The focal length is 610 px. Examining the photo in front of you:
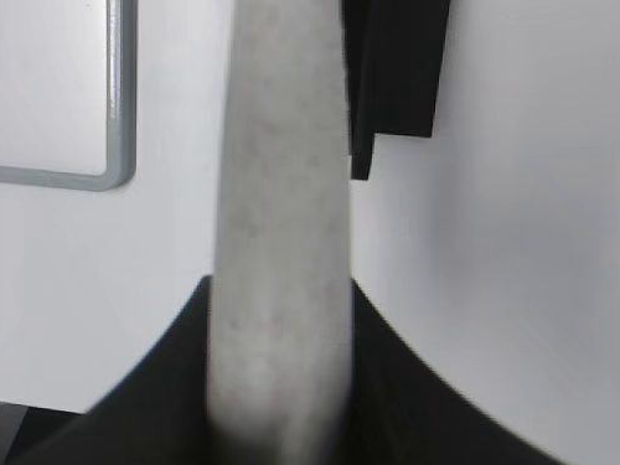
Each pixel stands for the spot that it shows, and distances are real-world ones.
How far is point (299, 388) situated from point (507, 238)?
0.701 feet

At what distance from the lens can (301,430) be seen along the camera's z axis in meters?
0.084

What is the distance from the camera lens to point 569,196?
269mm

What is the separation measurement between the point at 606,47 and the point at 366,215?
0.119 m

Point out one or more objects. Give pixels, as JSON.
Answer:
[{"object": "knife", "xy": [282, 169]}]

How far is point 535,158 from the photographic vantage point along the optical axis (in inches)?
10.44

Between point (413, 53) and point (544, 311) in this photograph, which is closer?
point (413, 53)

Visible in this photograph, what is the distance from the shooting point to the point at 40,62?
10.40 inches

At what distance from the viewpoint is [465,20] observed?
250 millimetres

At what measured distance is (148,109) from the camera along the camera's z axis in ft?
0.894

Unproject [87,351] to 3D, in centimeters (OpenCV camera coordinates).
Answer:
(-11.3, 6.1, 31.1)

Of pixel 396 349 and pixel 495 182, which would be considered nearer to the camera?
pixel 396 349

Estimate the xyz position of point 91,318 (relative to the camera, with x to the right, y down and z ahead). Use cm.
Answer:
(-11.0, 4.3, 30.6)

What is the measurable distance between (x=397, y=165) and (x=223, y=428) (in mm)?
201

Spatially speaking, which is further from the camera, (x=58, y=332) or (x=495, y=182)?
(x=58, y=332)

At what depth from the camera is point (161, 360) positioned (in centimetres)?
8.8

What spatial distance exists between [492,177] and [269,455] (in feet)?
0.694

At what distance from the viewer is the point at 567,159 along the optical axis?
0.264 meters
